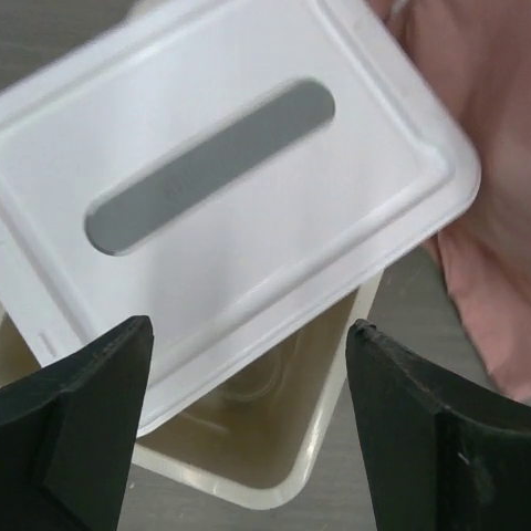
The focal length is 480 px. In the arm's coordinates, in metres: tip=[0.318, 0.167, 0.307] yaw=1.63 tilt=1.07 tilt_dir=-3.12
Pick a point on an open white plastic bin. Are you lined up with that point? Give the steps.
Open white plastic bin: pixel (279, 487)
Going straight down, the gripper lands at: (233, 347)
Offset right in the picture ≈ 0.028 m
Offset up in the picture ≈ -0.081 m
Picture right, in the arm's axes = (cos(yaw), sin(yaw)) = (cos(1.63), sin(1.63)) = (-0.059, 0.998)
Picture up, in the arm's axes = (-sin(yaw), cos(yaw)) = (-0.998, -0.059)
Move = offset right * picture right + offset up * picture up = 0.028 * (-0.059, 0.998) + (-0.081) * (-0.998, -0.059) = (0.079, 0.033) m
Goal = tip + move = (0.318, 0.167) + (0.079, 0.033) = (0.397, 0.200) m
Distance to move = sqrt(0.079^2 + 0.033^2) = 0.086 m
Lined up (within 0.02 m)? 0.086 >= 0.02, so no
